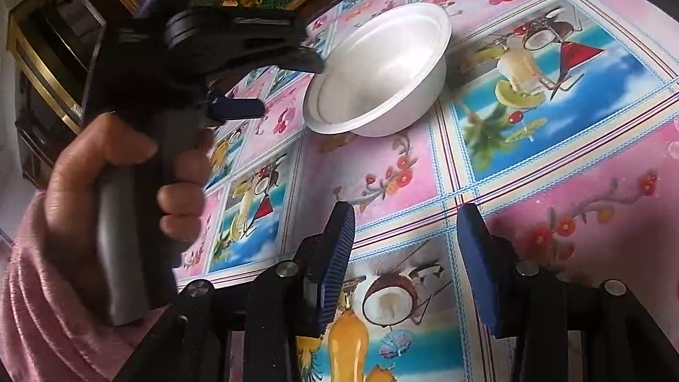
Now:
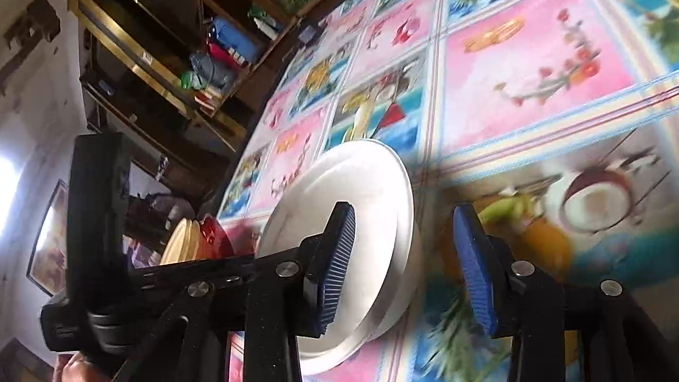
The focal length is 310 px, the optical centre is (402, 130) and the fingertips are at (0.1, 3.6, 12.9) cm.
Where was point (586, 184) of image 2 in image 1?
[382, 286]
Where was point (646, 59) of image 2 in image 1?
[455, 168]
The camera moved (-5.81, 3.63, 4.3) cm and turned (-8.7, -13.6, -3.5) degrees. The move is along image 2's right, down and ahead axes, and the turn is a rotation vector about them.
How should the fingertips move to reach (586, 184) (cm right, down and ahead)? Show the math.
Match in image 1: (382, 286)
Lens distortion: too large to triangulate
Estimated depth ≈ 11.6 cm
Right of the camera ≈ 8.0 cm
Down from the camera ≈ 2.3 cm
Offset = (right, down, depth) - fingertips = (8.0, 2.3, 11.6) - (0.1, 3.6, 12.9) = (7.9, -1.3, -1.3) cm
Would the fingertips close on that exact spot? no
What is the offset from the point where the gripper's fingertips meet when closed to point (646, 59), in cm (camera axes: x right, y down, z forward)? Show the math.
Match in image 1: (455, 168)
Lens distortion: too large to triangulate
Estimated depth ≈ 12.2 cm
Right of the camera ≈ 12.9 cm
Down from the camera ≈ -3.8 cm
Offset = (right, down, depth) - fingertips = (12.9, -3.8, 12.2) - (0.1, 3.6, 12.9) = (12.8, -7.4, -0.7) cm
Would the fingertips close on that exact spot? no
